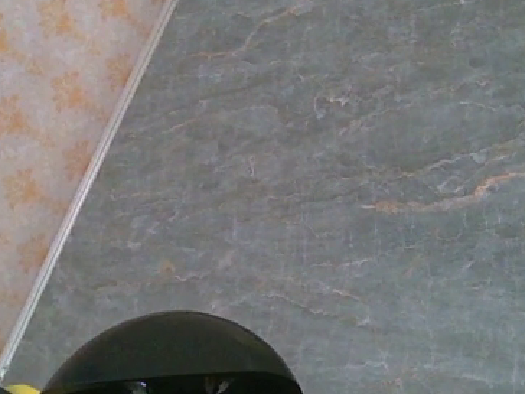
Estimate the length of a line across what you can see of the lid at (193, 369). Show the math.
Physical size: about 4.0 cm
Opposite edges: (54, 376), (286, 365)
Apparent size = sqrt((286 - 54)^2 + (376 - 365)^2) = 232 px
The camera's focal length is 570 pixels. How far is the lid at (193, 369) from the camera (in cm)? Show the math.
Depth = focal length * physical size / apparent size = 570 * 4.0 / 232 = 9.8 cm
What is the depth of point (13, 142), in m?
0.71
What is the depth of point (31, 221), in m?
0.76
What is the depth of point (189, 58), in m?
0.69
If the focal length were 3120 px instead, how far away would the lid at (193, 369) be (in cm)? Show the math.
Depth = focal length * physical size / apparent size = 3120 * 4.0 / 232 = 53.8 cm
